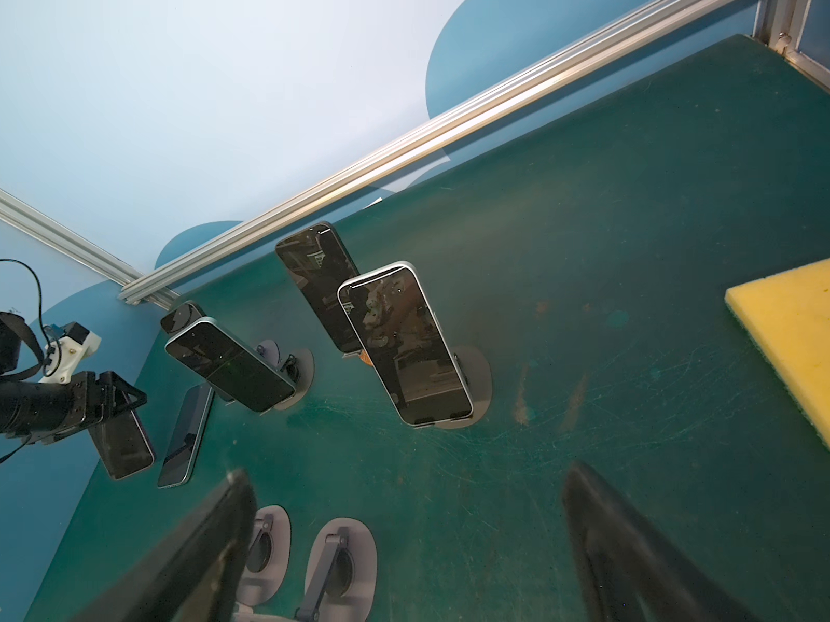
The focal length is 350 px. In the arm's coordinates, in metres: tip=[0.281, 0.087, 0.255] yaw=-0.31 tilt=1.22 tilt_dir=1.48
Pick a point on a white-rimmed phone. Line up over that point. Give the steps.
White-rimmed phone: pixel (207, 351)
Spot straight below the gripper: (563, 553)
Gap right in the image ~ -0.310 m
Gap up in the image ~ 0.178 m
Image right, in the arm's axes = (cos(yaw), sin(yaw)) = (cos(-0.31), sin(-0.31)) = (0.952, -0.305)
Image up, in the arm's axes = (-sin(yaw), cos(yaw)) = (0.305, 0.952)
Move = gap right * image right + gap up * image up = -0.310 * (0.952, -0.305) + 0.178 * (0.305, 0.952) = (-0.241, 0.264) m
Goal = tip + move = (0.281, 0.087) + (-0.241, 0.264) = (0.040, 0.351) m
Length of the move = sqrt((-0.241)**2 + 0.264**2) = 0.357 m
Already lined up (within 0.02 m)? 0.357 >= 0.02, so no
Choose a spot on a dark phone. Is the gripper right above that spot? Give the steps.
Dark phone: pixel (314, 255)
Spot straight below the gripper: (563, 553)
Gap right in the image ~ -0.151 m
Gap up in the image ~ 0.228 m
Image right, in the arm's axes = (cos(yaw), sin(yaw)) = (cos(-0.31), sin(-0.31)) = (0.952, -0.305)
Image up, in the arm's axes = (-sin(yaw), cos(yaw)) = (0.305, 0.952)
Move = gap right * image right + gap up * image up = -0.151 * (0.952, -0.305) + 0.228 * (0.305, 0.952) = (-0.074, 0.263) m
Goal = tip + move = (0.281, 0.087) + (-0.074, 0.263) = (0.207, 0.350) m
Length of the move = sqrt((-0.074)**2 + 0.263**2) = 0.273 m
Lined up (within 0.02 m)? 0.273 >= 0.02, so no
